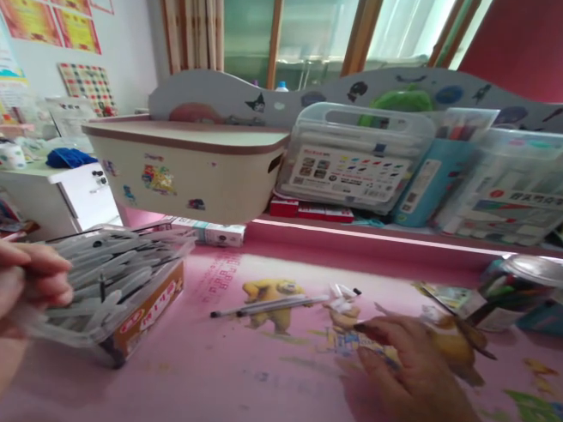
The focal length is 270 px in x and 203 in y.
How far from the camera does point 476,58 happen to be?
194.1cm

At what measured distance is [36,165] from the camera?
2.569 feet

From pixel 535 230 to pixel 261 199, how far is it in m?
0.324

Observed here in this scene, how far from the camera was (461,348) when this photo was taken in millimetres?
356

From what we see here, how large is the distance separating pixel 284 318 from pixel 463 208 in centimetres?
29.2

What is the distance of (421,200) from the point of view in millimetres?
377

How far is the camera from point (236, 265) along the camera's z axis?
0.469 meters

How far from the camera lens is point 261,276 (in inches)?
17.61

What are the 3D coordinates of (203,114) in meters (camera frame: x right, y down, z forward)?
(-0.127, -0.205, 0.434)

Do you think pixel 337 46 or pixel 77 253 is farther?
pixel 337 46

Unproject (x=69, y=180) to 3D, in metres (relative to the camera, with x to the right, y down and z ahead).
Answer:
(-0.670, -0.128, 0.774)

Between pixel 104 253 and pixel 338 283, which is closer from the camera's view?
pixel 104 253

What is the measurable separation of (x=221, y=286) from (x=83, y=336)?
23.5cm

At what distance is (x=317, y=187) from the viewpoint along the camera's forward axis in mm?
384

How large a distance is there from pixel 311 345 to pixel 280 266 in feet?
0.611

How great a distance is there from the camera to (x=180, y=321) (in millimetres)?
329

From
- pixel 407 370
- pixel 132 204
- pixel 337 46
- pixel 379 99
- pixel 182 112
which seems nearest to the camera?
pixel 407 370

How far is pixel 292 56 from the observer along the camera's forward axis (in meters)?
2.219

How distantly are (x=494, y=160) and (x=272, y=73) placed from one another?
239.4 cm

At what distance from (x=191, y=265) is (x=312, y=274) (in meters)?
0.217

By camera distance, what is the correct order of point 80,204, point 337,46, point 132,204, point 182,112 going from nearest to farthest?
point 132,204
point 182,112
point 80,204
point 337,46

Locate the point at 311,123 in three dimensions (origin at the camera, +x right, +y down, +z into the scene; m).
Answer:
(0.035, -0.146, 0.359)

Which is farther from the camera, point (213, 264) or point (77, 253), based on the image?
point (213, 264)
